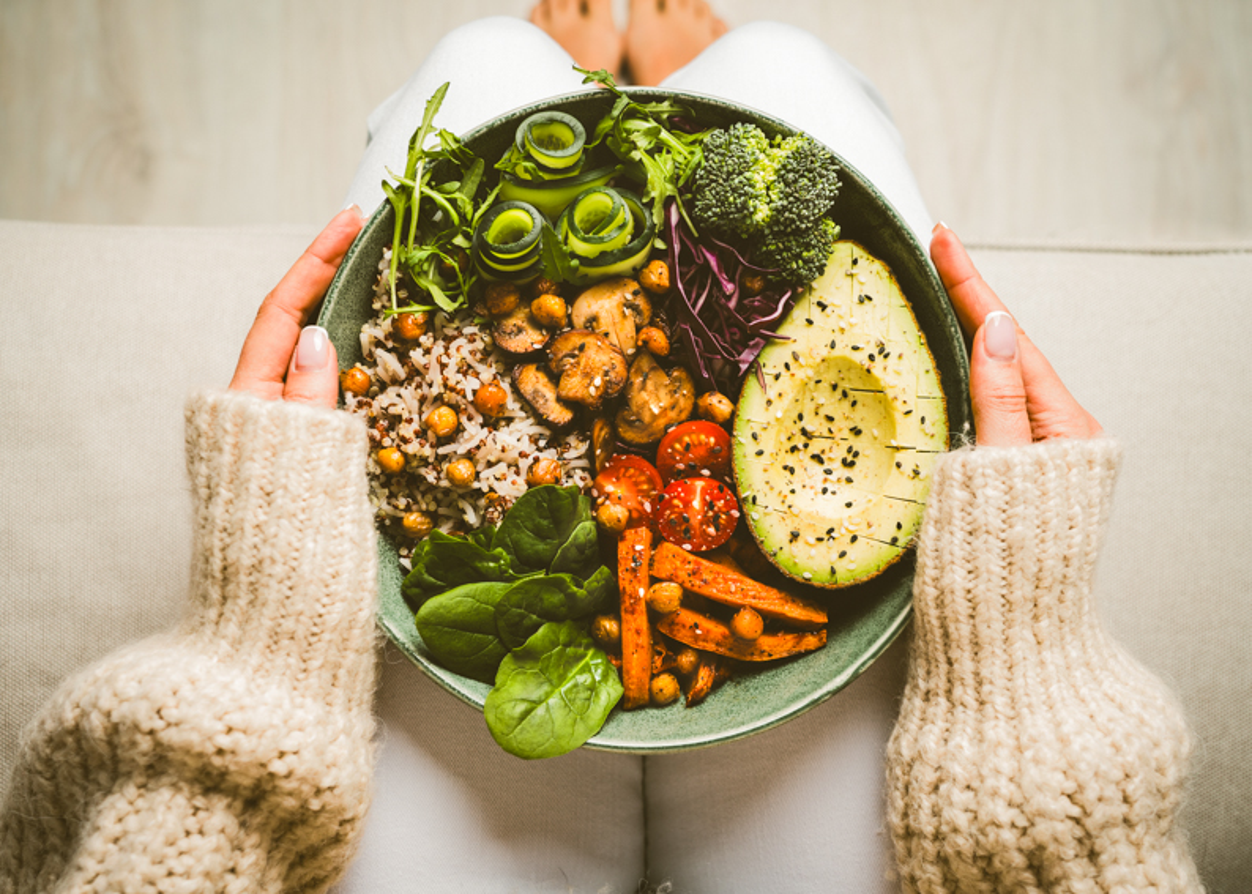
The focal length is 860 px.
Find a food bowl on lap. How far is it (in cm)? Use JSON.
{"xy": [850, 604], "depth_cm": 29.7}
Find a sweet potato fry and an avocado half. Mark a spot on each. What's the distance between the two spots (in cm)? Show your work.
Sweet potato fry: pixel (634, 615), depth ≈ 28.4 cm
Avocado half: pixel (841, 428), depth ≈ 29.3 cm
Difference in the image plane ≈ 9.4 cm
Depth difference = 29.3 − 28.4 = 0.9 cm
Distance = √(difference in the image plane² + depth difference²) = √(9.4² + 0.9²) = 9.4 cm
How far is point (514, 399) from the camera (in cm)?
29.6
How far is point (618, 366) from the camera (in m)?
0.288
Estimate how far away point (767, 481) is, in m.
0.286
